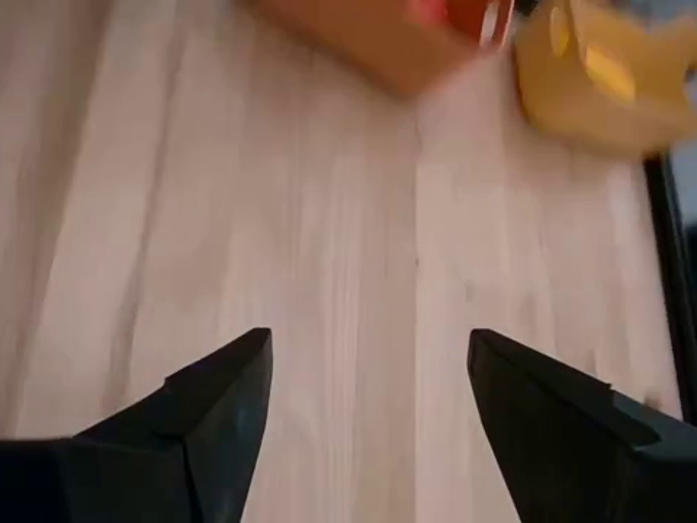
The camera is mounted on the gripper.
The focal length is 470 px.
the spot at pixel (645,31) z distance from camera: 505 mm
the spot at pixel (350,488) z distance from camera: 290 mm
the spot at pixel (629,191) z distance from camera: 506 mm
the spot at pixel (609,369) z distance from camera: 421 mm
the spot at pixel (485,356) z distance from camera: 98 mm
